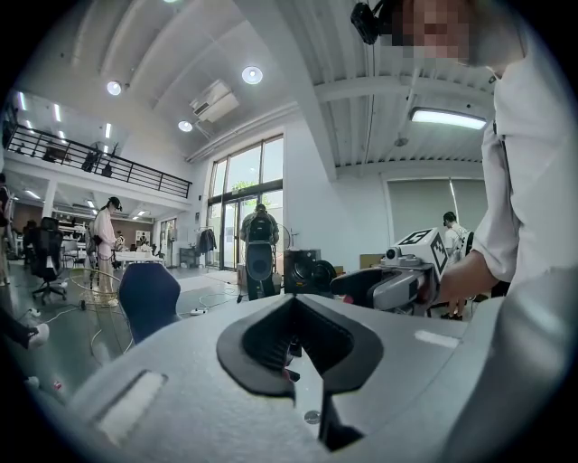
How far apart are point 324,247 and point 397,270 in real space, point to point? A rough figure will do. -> Roughly 2.8 metres.
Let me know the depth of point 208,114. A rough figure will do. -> Roughly 3.4 metres.
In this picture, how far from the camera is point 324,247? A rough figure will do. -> Roughly 2.9 metres.
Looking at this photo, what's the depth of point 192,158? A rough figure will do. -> Roughly 5.0 metres.
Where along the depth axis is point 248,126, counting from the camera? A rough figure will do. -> Roughly 3.8 metres.
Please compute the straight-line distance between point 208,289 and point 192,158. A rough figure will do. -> Roughly 5.8 metres.
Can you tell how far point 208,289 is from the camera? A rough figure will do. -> Roughly 2.4 metres.
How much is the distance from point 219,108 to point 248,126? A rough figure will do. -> Roughly 1.1 metres.
